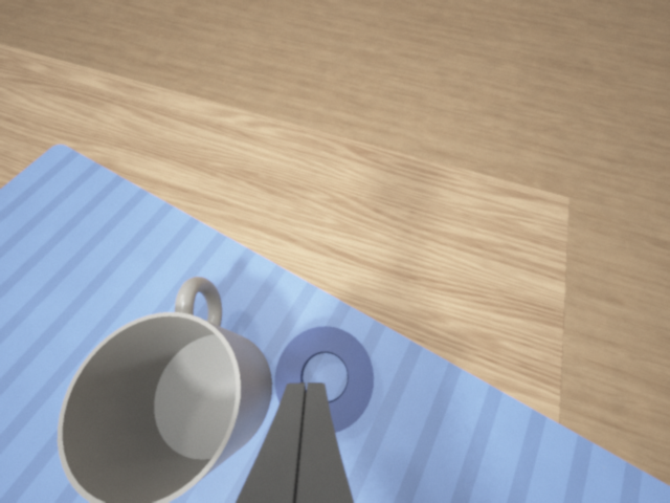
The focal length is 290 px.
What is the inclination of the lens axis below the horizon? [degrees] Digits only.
67
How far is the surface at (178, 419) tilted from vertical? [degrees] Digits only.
90
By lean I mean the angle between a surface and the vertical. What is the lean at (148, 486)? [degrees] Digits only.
0
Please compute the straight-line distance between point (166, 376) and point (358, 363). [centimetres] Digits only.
13.6
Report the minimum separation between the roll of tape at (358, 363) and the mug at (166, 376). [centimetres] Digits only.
0.5
